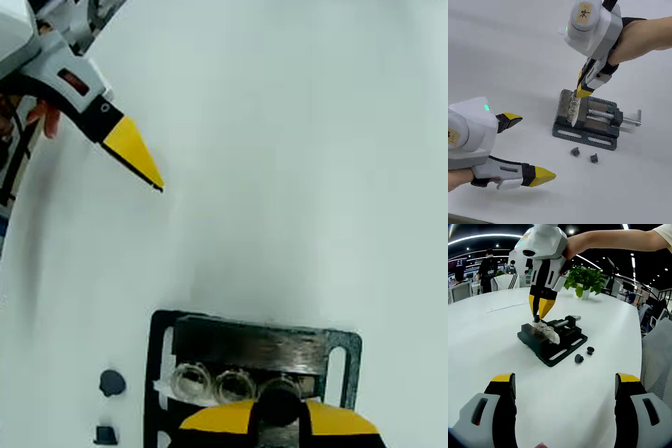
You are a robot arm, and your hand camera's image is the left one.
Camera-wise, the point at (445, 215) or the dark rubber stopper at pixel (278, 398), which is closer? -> dark rubber stopper at pixel (278, 398)
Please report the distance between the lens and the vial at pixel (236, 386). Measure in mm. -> 133
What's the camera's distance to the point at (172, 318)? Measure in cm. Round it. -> 19
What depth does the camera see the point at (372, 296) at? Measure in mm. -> 178
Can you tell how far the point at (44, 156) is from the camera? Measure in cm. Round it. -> 27
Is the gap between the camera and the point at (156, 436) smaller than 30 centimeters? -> yes
